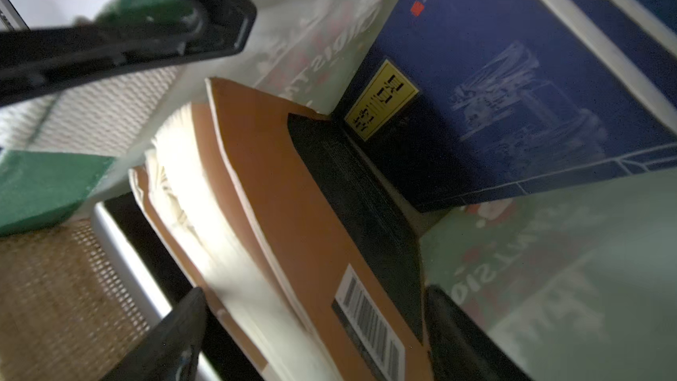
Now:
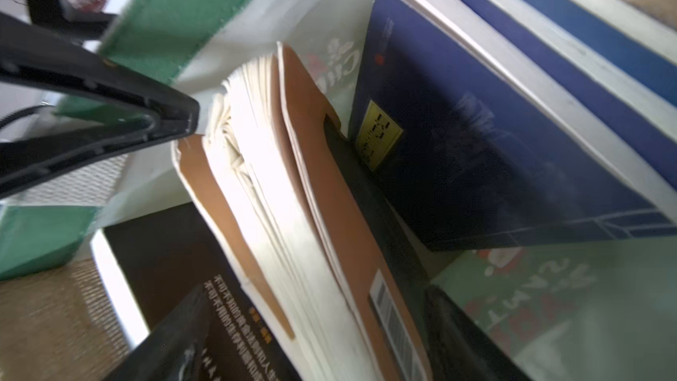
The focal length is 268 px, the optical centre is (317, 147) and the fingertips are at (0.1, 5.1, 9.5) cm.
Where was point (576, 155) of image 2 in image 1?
[617, 99]
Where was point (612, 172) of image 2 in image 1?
[648, 113]
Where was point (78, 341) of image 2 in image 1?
[89, 317]
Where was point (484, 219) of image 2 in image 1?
[493, 173]
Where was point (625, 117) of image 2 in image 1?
[662, 67]
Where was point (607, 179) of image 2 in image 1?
[642, 119]
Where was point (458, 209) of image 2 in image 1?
[466, 165]
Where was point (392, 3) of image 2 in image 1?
out of view
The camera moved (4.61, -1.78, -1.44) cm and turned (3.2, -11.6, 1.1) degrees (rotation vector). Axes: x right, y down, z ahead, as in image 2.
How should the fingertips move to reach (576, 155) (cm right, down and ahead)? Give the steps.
Match in image 1: (617, 99)
Lens distortion: small
Without the rotation = (617, 99) rotated by (-3.2, 11.6, -1.1) degrees = (771, 93)
Parallax in x = 771 - 576 = 195 px
Pixels from centre = 771 - 317 = 454 px
Depth = (focal length · move right - pixels from centre · move ahead) / parallax = (268 · 4.61 - 454 · (-1.44)) / 195 = (1235.48 - (-653.76)) / 195 = 1889.24 / 195 = 9.7 cm
Right of the camera = (x - centre x) · depth / focal length = (576 - 317) · 9.7 / 268 = 9.4 cm
Down from the camera = (y - centre y) · depth / focal length = (155 - 147) · 9.7 / 268 = 0.3 cm
Offset = (right, down, depth) - fingertips = (9.4, 0.3, 9.7) - (0.1, 5.1, 9.5) = (9.3, -4.8, 0.2) cm
Between the fingers? no
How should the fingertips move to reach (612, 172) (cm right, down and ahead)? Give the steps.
Match in image 1: (648, 113)
Lens distortion: small
Without the rotation = (648, 113) rotated by (-3.2, 11.6, -1.1) degrees = (829, 109)
Parallax in x = 829 - 612 = 217 px
Pixels from centre = 829 - 317 = 512 px
Depth = (focal length · move right - pixels from centre · move ahead) / parallax = (268 · 4.61 - 512 · (-1.44)) / 217 = (1235.48 - (-737.28)) / 217 = 1972.76 / 217 = 9.1 cm
Right of the camera = (x - centre x) · depth / focal length = (612 - 317) · 9.1 / 268 = 10.0 cm
Down from the camera = (y - centre y) · depth / focal length = (172 - 147) · 9.1 / 268 = 0.8 cm
Offset = (right, down, depth) - fingertips = (10.0, 0.8, 9.1) - (0.1, 5.1, 9.5) = (9.9, -4.3, -0.4) cm
Between the fingers? no
